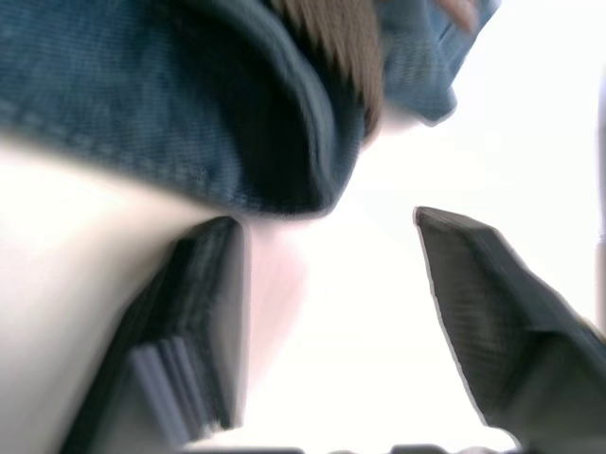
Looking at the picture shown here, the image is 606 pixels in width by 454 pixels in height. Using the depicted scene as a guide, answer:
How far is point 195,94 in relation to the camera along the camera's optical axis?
0.303ft

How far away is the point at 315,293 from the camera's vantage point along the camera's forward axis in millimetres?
129

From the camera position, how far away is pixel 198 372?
0.201 feet

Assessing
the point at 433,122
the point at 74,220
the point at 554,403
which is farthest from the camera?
the point at 433,122

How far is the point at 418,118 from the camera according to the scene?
0.636 feet

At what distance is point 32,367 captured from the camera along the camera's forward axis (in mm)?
75

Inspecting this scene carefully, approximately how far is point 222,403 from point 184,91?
0.229ft

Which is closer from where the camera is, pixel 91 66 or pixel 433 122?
pixel 91 66

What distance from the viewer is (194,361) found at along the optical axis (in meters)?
0.06

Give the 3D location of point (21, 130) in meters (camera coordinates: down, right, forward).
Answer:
(-0.018, -0.056, 0.073)

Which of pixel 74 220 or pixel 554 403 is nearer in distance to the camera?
pixel 554 403

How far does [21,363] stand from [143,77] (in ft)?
0.21

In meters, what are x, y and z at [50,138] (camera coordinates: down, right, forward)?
(-0.017, -0.052, 0.076)

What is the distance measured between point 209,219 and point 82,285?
0.03 meters

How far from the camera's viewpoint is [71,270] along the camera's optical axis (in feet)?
0.26

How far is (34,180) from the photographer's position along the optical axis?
7.7 centimetres

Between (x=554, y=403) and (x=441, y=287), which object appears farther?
(x=441, y=287)

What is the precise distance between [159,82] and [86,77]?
1.5cm

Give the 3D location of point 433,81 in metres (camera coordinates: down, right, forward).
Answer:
(-0.064, 0.058, 0.169)

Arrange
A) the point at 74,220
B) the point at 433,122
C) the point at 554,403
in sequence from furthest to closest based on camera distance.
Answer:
the point at 433,122
the point at 74,220
the point at 554,403

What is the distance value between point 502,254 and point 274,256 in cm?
6.6

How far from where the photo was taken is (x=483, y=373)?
70mm
